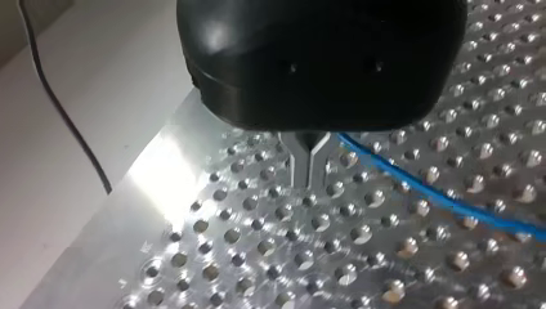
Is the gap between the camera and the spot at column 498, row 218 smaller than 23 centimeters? Yes.
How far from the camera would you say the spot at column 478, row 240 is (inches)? Approximately 6.5 inches.
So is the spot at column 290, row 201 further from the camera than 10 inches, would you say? No.
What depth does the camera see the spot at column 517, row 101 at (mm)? Depth: 204 millimeters.
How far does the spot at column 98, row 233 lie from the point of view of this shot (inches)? Close to 8.8 inches.
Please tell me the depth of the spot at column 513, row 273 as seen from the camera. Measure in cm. Somewhere near 15.3 centimeters.
